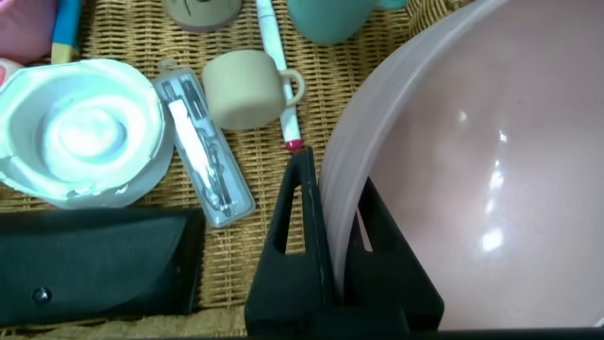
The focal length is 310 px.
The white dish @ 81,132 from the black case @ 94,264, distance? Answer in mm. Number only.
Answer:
90
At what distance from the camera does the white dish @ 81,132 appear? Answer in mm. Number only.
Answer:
208
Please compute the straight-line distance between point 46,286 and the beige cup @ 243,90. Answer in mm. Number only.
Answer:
171
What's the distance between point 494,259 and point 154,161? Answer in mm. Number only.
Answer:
213
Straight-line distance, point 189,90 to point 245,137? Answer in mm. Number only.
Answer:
57
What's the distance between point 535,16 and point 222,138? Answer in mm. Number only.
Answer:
193
